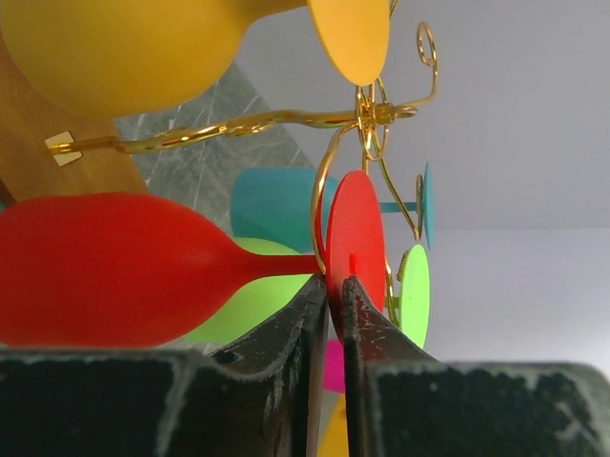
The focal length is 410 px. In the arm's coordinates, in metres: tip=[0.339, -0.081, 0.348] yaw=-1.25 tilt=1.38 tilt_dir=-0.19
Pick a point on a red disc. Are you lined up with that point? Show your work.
Red disc: pixel (355, 248)
Spot straight below the gripper: (234, 278)
Offset right in the image ≈ 0.010 m
Offset up in the image ≈ 0.012 m
Image right, in the arm's axes = (cos(yaw), sin(yaw)) = (cos(-1.25), sin(-1.25)) = (0.315, -0.949)
Image up, in the arm's axes = (-sin(yaw), cos(yaw)) = (0.949, 0.315)
Move = offset right * image right + offset up * image up = 0.010 * (0.315, -0.949) + 0.012 * (0.949, 0.315) = (0.015, -0.006) m
Goal = tip + move = (0.339, -0.081) + (0.015, -0.006) = (0.354, -0.087) m
Length of the move = sqrt(0.015^2 + (-0.006)^2) = 0.016 m
Lined up (within 0.02 m)? 0.016 < 0.02, so yes
